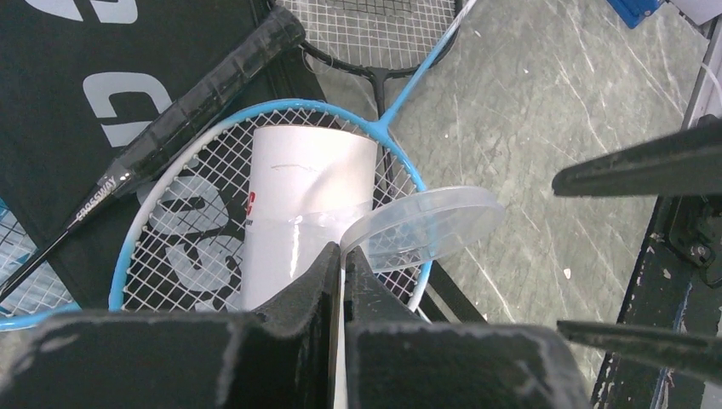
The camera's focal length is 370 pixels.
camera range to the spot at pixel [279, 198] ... 6.6 inches
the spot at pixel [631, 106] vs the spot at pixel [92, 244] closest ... The spot at pixel [92, 244]
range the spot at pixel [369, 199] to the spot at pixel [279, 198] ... 1.8 inches
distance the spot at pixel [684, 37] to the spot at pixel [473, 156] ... 15.7 inches
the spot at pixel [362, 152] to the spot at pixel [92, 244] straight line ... 7.3 inches
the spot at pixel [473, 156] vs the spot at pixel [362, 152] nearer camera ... The spot at pixel [362, 152]
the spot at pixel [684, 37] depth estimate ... 19.5 inches
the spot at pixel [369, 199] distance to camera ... 7.3 inches
